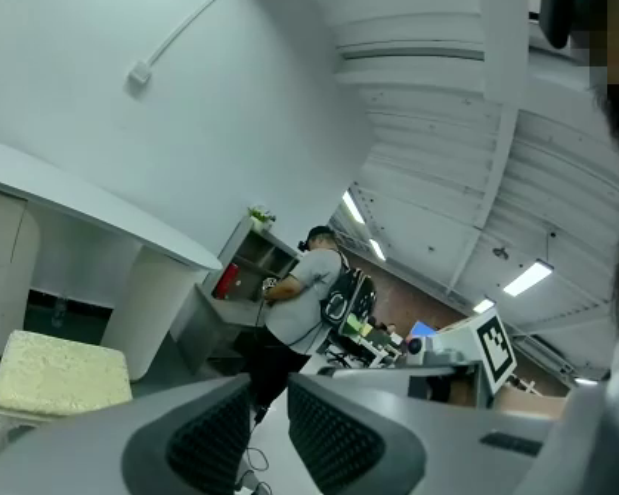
Prompt: Is the spot at x=395, y=210 more in the foreground than the spot at x=213, y=373?
Response: No

Prompt: Estimate depth: the spot at x=101, y=217.
Response: About 49 centimetres

Prompt: If I'm looking through this camera, how far away is the spot at x=361, y=194?
Response: About 351 centimetres

Prompt: Would you say the spot at x=343, y=77 is behind the spot at x=458, y=253, depth-wise, from the camera's view?
Response: No

Prompt: Looking at this photo, what's the depth of the spot at x=240, y=278?
Response: About 161 centimetres

Prompt: What's the 3D distance the spot at x=213, y=373 to the spot at x=240, y=278?
Response: About 75 centimetres

